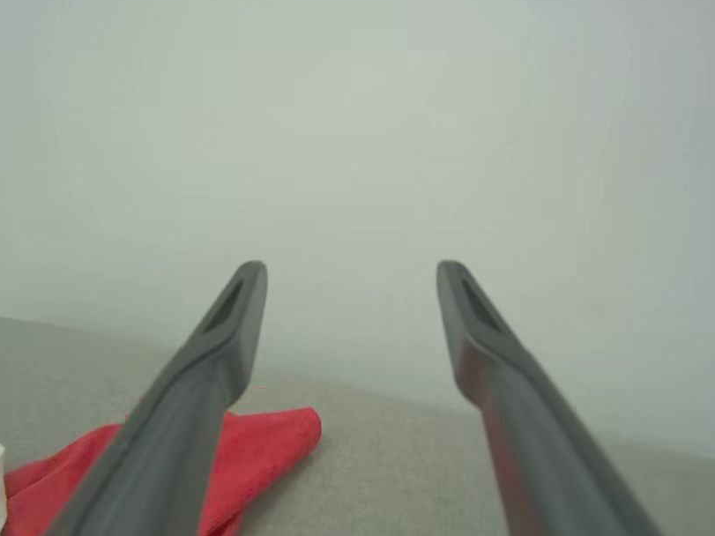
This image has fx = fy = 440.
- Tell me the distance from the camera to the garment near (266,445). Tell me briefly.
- It's 0.313 m away.
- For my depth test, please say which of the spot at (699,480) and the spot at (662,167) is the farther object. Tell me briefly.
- That would be the spot at (662,167).
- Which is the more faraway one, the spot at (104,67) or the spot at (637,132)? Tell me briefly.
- Looks like the spot at (104,67).
